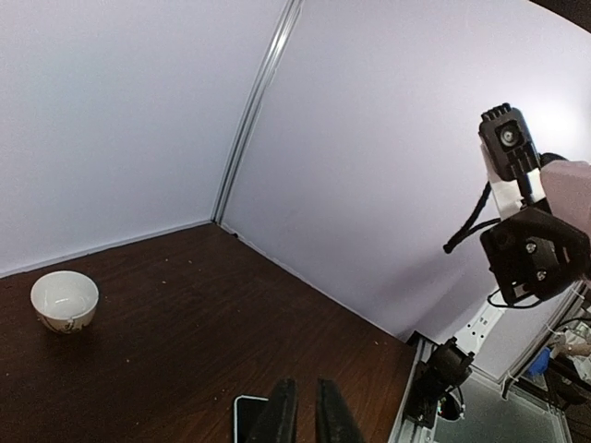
Question: Calculate the end-effector-frame translation, excluding approach, that aligns the gripper with the phone. No need to be exact.
Answer: The offset is 3 inches left and 13 inches down.

Question: Along the gripper's forward direction, how far do the fingertips have left to the phone? No need to be exact.
Answer: 8 inches.

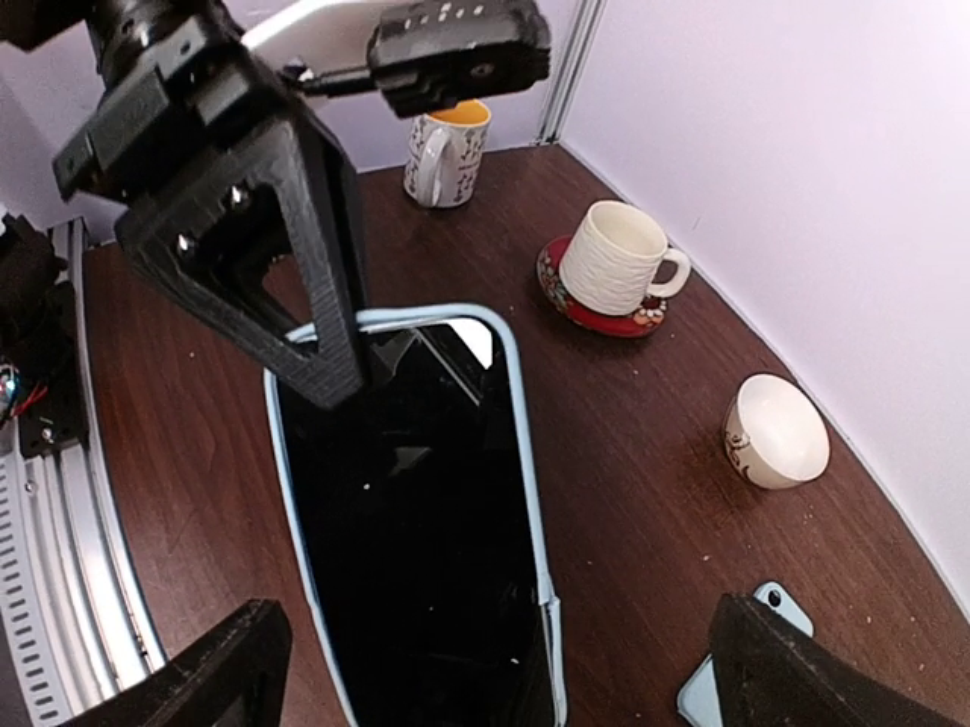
Question: Along the gripper's forward direction, how far do the fingertips have left to the phone at (409, 483)? No need to be exact.
Answer: 2 inches.

